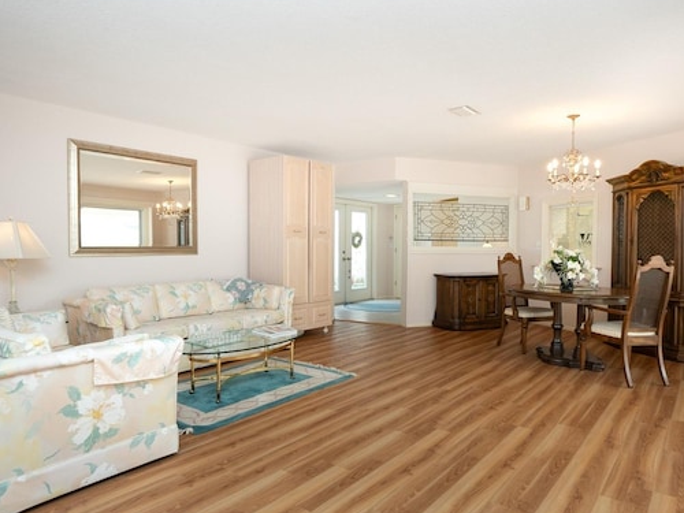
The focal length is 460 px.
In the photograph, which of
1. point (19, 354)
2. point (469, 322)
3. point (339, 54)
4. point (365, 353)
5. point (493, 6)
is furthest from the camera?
point (469, 322)

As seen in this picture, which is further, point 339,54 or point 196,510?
point 339,54

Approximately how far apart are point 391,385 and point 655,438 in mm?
1820

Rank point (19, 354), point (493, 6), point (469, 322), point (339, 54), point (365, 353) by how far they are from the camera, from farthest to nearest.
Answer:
point (469, 322), point (365, 353), point (339, 54), point (493, 6), point (19, 354)

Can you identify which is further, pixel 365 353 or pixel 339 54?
pixel 365 353

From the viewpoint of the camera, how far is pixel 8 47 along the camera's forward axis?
2918 mm

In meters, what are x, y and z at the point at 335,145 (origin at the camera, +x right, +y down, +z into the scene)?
(-0.09, -1.42, 5.93)

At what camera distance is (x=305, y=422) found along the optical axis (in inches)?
120

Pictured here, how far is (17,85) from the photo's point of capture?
359cm

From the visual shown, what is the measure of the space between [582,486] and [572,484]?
4 cm

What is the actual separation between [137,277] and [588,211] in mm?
5943

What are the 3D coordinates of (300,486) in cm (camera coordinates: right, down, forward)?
(-21, 114, 223)

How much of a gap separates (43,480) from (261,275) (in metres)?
3.86

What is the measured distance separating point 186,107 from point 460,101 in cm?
252

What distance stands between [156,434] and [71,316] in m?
2.22

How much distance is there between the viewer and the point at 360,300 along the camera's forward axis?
32.6ft

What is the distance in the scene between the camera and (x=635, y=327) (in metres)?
4.15

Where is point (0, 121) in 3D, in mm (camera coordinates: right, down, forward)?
(-2911, -1153, 3769)

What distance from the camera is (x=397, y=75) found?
140 inches

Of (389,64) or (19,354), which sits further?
(389,64)

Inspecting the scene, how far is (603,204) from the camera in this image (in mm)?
6283

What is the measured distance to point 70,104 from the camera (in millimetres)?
4116

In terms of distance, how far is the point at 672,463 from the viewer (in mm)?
2577
